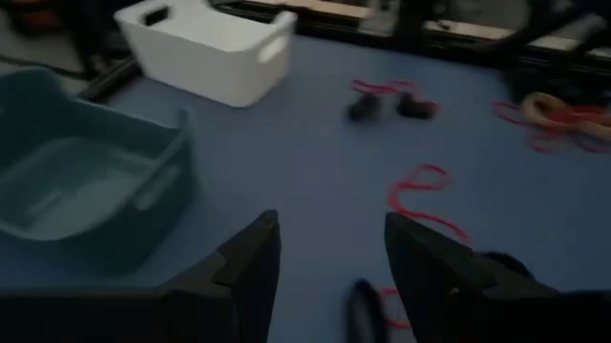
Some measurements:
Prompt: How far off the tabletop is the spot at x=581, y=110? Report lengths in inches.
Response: 0.7 in.

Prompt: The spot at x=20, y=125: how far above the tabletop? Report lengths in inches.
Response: 1.6 in.

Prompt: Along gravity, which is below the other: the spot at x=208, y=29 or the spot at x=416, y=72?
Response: The spot at x=416, y=72.

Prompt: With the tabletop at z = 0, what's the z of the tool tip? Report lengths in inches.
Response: 5.8 in.

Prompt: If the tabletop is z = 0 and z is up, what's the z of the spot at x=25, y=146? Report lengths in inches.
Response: 0.8 in.

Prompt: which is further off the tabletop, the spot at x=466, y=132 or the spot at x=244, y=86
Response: The spot at x=244, y=86.

